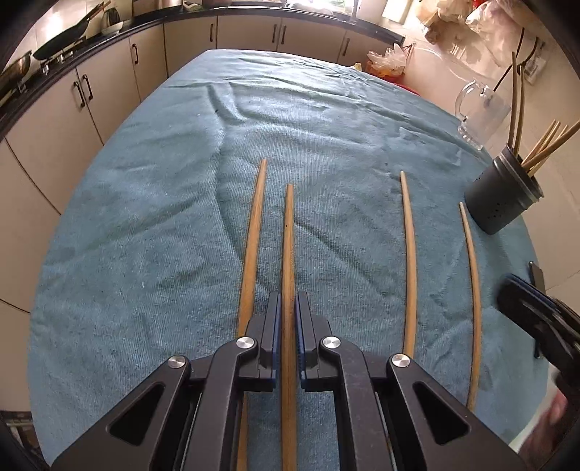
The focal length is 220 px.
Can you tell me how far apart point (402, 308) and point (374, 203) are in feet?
0.299

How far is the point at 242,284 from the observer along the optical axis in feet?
0.418

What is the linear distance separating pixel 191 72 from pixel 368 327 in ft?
1.347

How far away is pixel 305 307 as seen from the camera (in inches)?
4.10

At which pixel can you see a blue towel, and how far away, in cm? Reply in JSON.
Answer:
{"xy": [145, 217], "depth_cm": 13.6}

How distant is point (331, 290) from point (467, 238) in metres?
0.181

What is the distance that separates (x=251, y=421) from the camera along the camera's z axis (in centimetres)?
9.2

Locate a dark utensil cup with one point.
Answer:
[502, 199]

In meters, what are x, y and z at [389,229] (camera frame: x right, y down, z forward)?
(0.084, -0.010, 0.171)

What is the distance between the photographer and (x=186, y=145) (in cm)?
17.5

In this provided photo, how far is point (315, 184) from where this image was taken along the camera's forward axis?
17.7 centimetres

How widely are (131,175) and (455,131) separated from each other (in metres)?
0.568

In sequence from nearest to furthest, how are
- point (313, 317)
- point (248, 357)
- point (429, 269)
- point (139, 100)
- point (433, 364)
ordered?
point (248, 357) → point (313, 317) → point (433, 364) → point (429, 269) → point (139, 100)

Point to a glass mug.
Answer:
(479, 109)

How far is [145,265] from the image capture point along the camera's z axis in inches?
4.80

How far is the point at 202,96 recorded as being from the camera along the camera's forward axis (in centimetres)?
22.1

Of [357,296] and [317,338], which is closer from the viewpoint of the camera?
[317,338]

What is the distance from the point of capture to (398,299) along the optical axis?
143mm

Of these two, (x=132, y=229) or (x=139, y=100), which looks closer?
(x=132, y=229)

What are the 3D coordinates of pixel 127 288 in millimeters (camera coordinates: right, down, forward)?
(-102, 30, 112)
